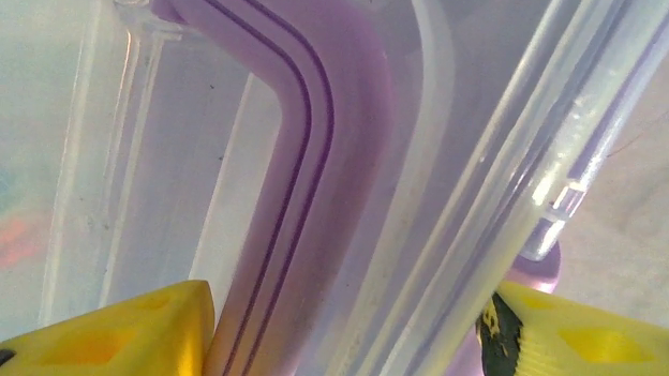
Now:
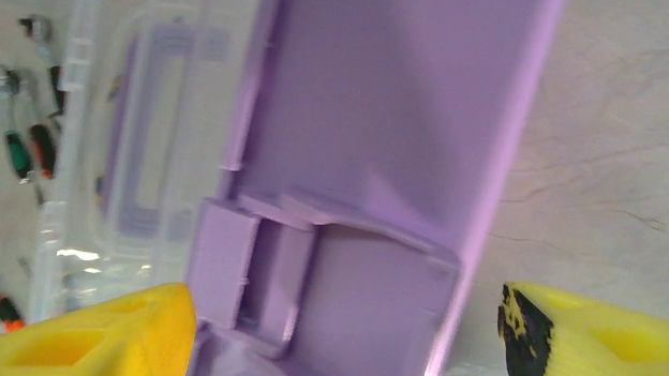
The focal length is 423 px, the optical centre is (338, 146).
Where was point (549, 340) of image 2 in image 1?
on the gripper
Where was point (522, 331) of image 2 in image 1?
on the gripper
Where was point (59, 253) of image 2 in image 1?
out of view
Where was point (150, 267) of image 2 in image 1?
out of view
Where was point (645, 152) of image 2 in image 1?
out of view
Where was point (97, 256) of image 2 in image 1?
out of view
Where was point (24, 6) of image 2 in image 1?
out of view
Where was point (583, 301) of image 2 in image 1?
on the gripper
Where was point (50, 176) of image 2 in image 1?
out of view
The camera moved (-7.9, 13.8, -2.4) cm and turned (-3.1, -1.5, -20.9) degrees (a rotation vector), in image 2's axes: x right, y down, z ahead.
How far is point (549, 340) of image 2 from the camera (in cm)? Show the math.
Same point in image 1: it moves with the camera, so can't triangulate
Depth ≈ 7.1 cm
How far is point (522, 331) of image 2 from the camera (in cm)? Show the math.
Same point in image 1: it moves with the camera, so can't triangulate
Depth ≈ 8.1 cm
